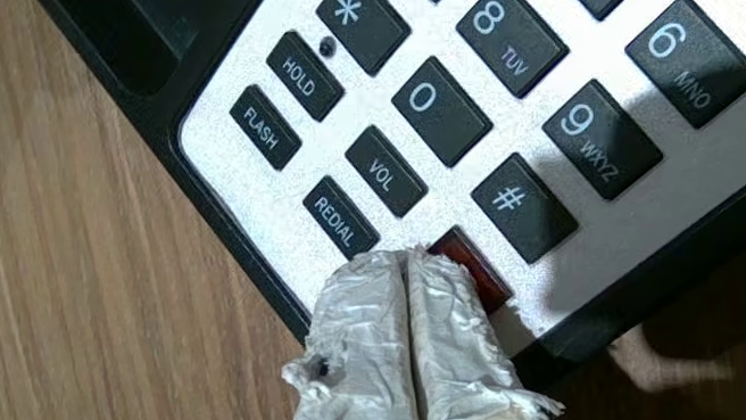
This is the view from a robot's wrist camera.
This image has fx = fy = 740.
how big is the keypad @ (x=504, y=31) lengthwise
Give it in cm.
Answer:
1.4cm.
What's the 3D distance the keypad @ (x=504, y=31) to the small red button @ (x=454, y=245)?
1) 0.6cm 2) 3.1cm 3) 1.1cm 4) 1.8cm
Answer:
2)
